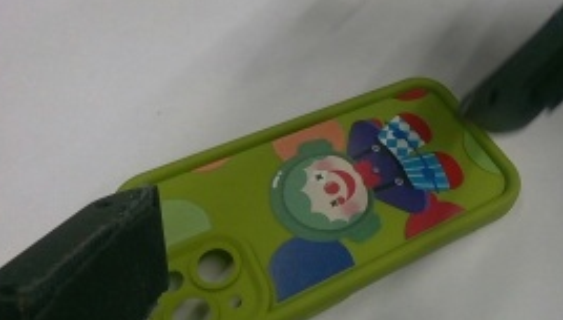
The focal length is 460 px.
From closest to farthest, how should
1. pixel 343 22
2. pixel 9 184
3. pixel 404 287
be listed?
pixel 404 287 < pixel 9 184 < pixel 343 22

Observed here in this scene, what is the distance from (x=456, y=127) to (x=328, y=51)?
0.263 ft

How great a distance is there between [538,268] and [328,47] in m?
0.145

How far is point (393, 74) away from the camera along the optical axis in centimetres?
22.4

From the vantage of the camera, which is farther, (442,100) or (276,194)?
(442,100)

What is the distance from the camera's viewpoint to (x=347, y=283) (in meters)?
0.151

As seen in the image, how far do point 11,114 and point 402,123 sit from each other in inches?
6.67

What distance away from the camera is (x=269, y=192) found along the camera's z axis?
17.3cm

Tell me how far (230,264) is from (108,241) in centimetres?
8.8

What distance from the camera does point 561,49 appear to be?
0.107 metres

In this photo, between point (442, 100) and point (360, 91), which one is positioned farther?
point (360, 91)

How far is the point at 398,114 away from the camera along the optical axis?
19.4 centimetres

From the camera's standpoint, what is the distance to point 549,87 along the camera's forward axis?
0.114 metres

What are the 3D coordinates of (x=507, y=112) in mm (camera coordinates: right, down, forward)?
(61, -13, 116)

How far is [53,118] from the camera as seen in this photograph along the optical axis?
0.212 metres

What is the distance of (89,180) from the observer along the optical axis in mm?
193

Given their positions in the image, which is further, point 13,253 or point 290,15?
point 290,15

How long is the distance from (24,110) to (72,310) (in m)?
0.177

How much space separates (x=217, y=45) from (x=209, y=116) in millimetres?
48

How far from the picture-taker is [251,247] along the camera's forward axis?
0.524 ft

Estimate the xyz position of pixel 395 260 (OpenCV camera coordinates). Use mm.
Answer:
(40, 35, 155)

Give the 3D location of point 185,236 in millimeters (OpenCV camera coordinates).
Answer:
(-33, 27, 164)

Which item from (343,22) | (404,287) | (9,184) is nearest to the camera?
(404,287)
